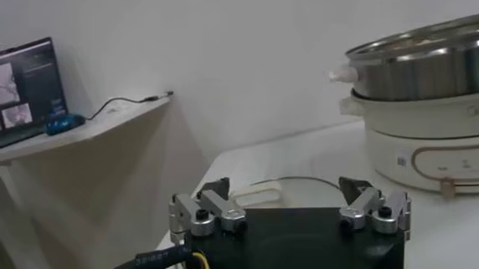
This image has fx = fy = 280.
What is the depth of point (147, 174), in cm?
90.4
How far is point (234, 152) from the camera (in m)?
0.817
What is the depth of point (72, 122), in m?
0.598
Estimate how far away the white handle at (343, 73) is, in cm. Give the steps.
Real span ~ 4.8 cm
Opposite edges: (329, 73), (357, 73)
Span in the image = 357 - 329 = 28 px
Distance from the camera = focal length * real span / span in the image = 280 * 4.8 / 28 = 48.0 cm
